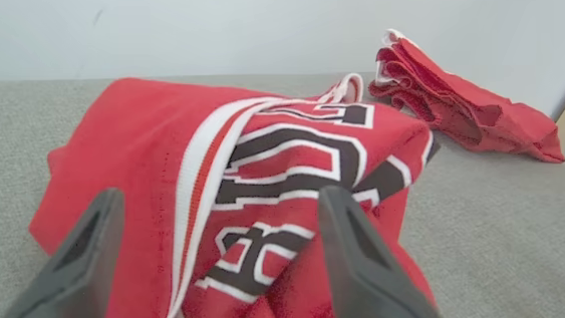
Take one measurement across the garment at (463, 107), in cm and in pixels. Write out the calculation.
Real span ≈ 19.1 cm
Edges: (377, 59), (561, 162)
Span in pixels = √((561 − 377)² + (162 − 59)²) = 211 px
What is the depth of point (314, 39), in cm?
66.8
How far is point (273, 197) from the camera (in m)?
0.15
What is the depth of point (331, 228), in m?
0.10
